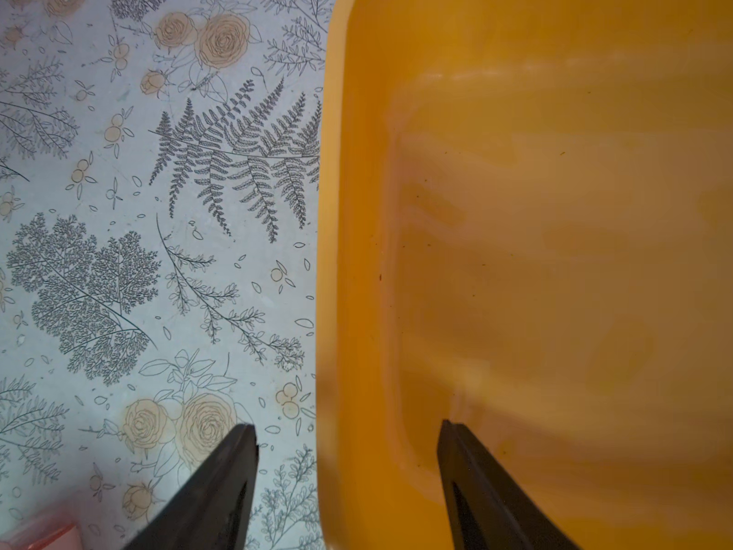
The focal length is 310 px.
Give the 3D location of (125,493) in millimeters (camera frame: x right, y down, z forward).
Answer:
(-141, 119, 172)

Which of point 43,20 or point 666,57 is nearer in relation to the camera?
point 666,57

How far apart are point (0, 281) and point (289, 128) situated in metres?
0.224

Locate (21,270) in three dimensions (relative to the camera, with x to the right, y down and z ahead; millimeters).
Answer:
(-238, -3, 195)

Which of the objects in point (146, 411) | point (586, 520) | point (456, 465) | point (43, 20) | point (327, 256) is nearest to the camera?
point (456, 465)

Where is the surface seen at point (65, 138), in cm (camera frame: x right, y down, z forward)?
(-21.7, -9.2, 20.5)

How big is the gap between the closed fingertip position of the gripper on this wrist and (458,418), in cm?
8.6

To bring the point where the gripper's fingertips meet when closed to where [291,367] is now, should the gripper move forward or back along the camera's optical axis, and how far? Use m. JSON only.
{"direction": "forward", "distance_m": 0.078}

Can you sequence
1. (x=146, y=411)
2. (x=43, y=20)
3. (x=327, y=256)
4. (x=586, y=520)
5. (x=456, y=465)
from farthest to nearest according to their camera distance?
(x=43, y=20) > (x=146, y=411) > (x=586, y=520) > (x=327, y=256) > (x=456, y=465)

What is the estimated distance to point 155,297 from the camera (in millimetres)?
185

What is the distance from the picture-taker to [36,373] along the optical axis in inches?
7.30

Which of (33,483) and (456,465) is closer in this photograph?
(456,465)

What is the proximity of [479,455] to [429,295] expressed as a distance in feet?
0.309

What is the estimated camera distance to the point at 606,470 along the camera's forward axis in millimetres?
155

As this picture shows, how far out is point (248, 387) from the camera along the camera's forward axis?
0.571 ft

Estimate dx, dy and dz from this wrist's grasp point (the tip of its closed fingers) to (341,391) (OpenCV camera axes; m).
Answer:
(-0.002, -0.013, 0.007)

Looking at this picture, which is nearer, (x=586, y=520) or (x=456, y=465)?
(x=456, y=465)

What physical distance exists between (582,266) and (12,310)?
35.2 cm

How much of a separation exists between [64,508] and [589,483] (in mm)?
289

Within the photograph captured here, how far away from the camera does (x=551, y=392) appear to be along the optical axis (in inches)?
6.31

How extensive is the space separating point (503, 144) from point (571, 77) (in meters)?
0.048

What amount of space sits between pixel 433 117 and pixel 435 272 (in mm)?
82

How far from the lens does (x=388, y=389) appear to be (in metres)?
0.164

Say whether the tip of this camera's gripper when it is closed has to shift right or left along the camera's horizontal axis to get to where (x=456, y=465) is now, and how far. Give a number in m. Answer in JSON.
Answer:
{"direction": "right", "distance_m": 0.029}

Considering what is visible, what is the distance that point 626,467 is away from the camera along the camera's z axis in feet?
0.508

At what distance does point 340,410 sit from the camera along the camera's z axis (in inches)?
3.98

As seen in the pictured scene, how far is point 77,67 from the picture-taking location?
211 millimetres
